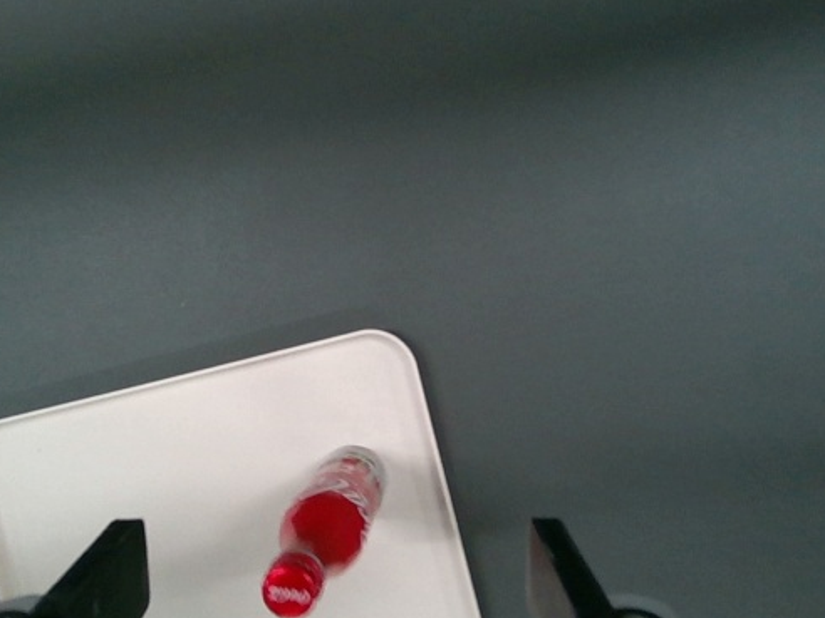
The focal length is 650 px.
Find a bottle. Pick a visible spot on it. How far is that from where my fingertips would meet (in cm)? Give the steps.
Where the fingertips would meet: pixel (330, 530), depth ≈ 15.5 cm
Bottle: pixel (327, 518), depth ≈ 36.0 cm
Ahead = object depth − fingertip depth = 36.0 − 15.5 = 20.5 cm
Right of the fingertips ≈ -1.5 cm
Down from the fingertips ≈ 6.4 cm
Straight-line distance = √(ahead² + right² + down²) = √(20.5² + (-1.5)² + 6.4²) = 21.5 cm
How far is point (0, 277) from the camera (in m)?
0.51
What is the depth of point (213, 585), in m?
0.50
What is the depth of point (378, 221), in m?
0.48
